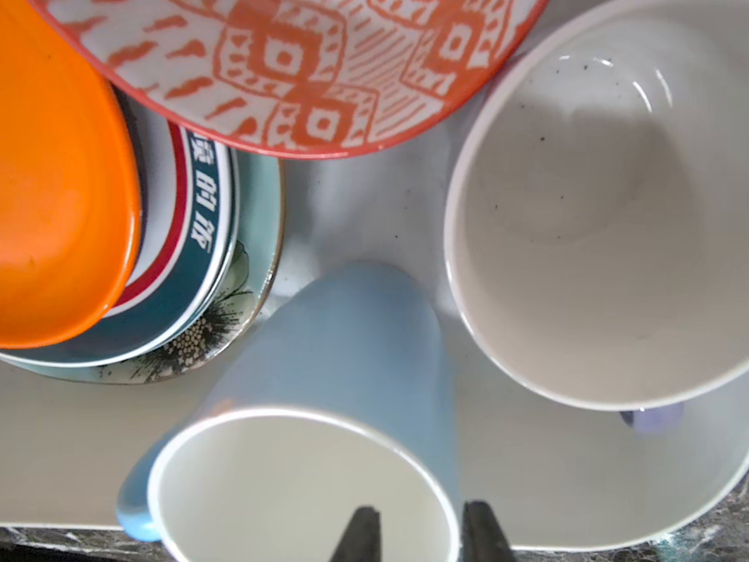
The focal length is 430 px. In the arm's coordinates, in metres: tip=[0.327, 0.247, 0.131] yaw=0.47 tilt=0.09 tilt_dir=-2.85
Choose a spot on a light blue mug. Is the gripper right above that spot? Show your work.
Light blue mug: at (342, 342)
Where the gripper would land: (423, 465)
Offset right in the picture: about -0.024 m
Offset up in the picture: about 0.021 m
Picture right, in the arm's axes = (cos(yaw), sin(yaw)) = (cos(0.47), sin(0.47)) = (0.892, 0.453)
Picture up, in the arm's axes = (-sin(yaw), cos(yaw)) = (-0.453, 0.892)
Move = offset right * picture right + offset up * picture up = -0.024 * (0.892, 0.453) + 0.021 * (-0.453, 0.892) = (-0.031, 0.008) m
Goal = tip + move = (0.327, 0.247) + (-0.031, 0.008) = (0.296, 0.255) m
Distance to move = sqrt((-0.031)^2 + 0.008^2) = 0.032 m
Lined up (within 0.02 m)? 0.032 >= 0.02, so no
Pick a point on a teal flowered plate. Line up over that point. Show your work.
Teal flowered plate: at (223, 328)
Where the gripper would land: (423, 465)
Offset right in the picture: about -0.095 m
Offset up in the picture: about -0.013 m, ignoring height (the point only appears above the landing spot because of the viewpoint)
Picture right, in the arm's axes = (cos(yaw), sin(yaw)) = (cos(0.47), sin(0.47)) = (0.892, 0.453)
Picture up, in the arm's axes = (-sin(yaw), cos(yaw)) = (-0.453, 0.892)
Move = offset right * picture right + offset up * picture up = -0.095 * (0.892, 0.453) + (-0.013) * (-0.453, 0.892) = (-0.079, -0.055) m
Goal = tip + move = (0.327, 0.247) + (-0.079, -0.055) = (0.248, 0.192) m
Distance to move = sqrt((-0.079)^2 + (-0.055)^2) = 0.096 m
Lined up before moving (within 0.02 m)? 0.096 >= 0.02, so no
